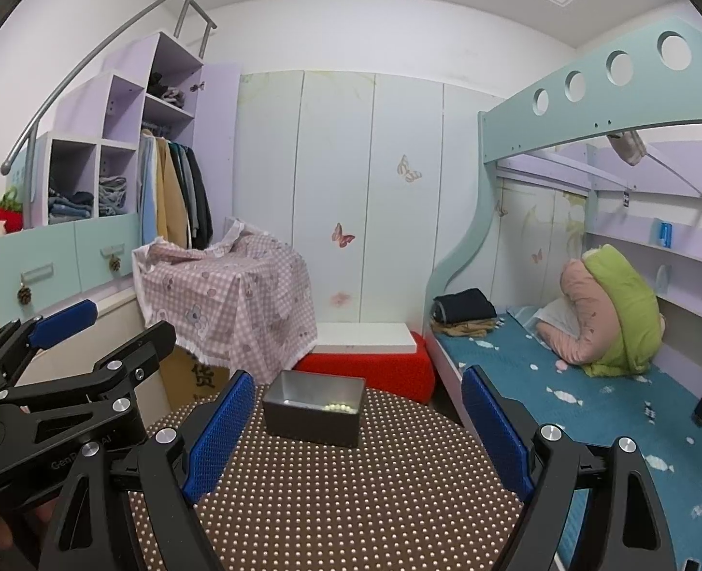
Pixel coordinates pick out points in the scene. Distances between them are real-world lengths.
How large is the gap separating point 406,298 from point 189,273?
1.196 metres

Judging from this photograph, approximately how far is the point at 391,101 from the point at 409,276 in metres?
1.018

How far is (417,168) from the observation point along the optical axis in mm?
1540

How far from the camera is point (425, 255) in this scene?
5.439ft

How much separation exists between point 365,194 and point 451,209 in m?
0.490

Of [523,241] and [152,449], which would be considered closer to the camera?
[152,449]

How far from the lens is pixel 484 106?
143.3 centimetres

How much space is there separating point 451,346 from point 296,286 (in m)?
0.792

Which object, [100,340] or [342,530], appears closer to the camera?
[342,530]

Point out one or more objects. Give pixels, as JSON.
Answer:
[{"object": "tin", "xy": [314, 407]}]

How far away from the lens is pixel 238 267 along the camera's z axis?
1.018 m

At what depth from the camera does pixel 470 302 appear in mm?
1489

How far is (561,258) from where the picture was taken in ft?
5.350

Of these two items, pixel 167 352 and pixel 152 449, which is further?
pixel 167 352

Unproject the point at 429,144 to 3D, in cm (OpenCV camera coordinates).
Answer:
(43.7, -79.3, 150.4)

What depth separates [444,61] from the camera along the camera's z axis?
1371 mm

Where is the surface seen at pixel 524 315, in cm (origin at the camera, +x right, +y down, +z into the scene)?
(105.5, 17.4, 159.0)

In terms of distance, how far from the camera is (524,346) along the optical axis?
1308mm
